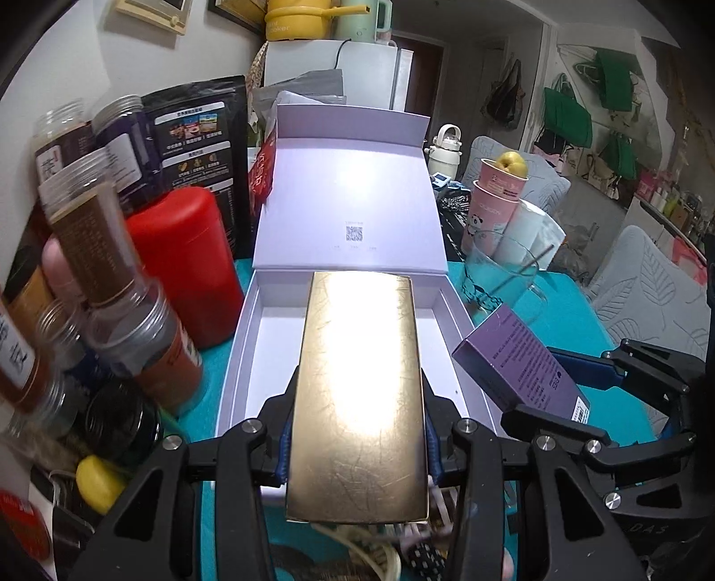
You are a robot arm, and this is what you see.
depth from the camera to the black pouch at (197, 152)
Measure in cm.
About 24.4 cm.

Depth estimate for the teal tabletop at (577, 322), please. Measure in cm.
About 35.0 cm.

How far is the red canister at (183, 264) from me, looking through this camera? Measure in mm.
About 200 mm.

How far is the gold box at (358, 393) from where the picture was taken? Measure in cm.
About 8.8 cm.

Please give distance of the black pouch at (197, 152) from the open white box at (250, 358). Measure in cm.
About 24.3 cm.

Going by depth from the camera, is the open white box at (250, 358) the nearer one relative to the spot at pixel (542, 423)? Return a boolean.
False

